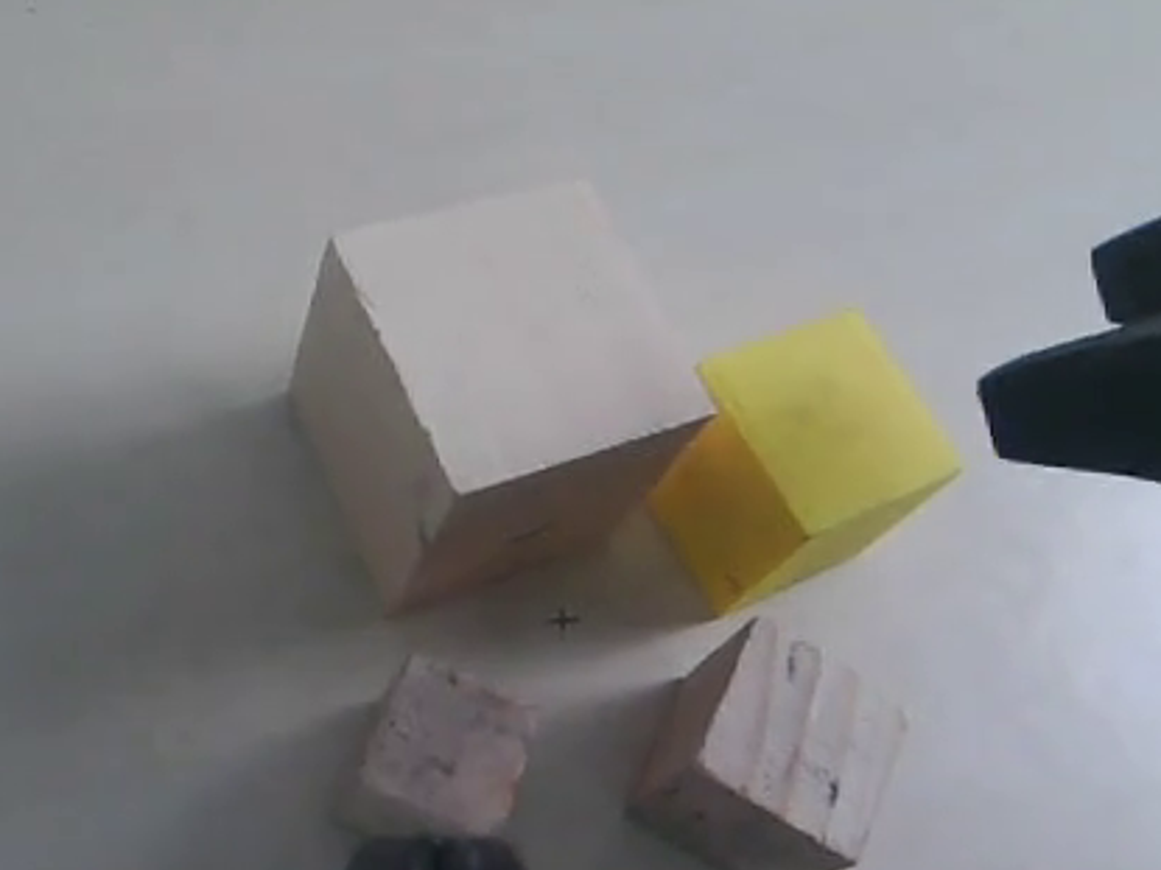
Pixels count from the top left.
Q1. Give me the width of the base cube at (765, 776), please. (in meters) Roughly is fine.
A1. Approximately 0.07 meters.

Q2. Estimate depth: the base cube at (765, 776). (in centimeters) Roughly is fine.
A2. Approximately 36 centimeters.

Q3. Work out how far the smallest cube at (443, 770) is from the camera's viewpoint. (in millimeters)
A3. Approximately 345 millimeters.

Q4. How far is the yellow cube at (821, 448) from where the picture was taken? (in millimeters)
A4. Approximately 389 millimeters.

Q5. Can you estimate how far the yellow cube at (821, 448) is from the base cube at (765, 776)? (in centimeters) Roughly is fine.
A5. Approximately 10 centimeters.

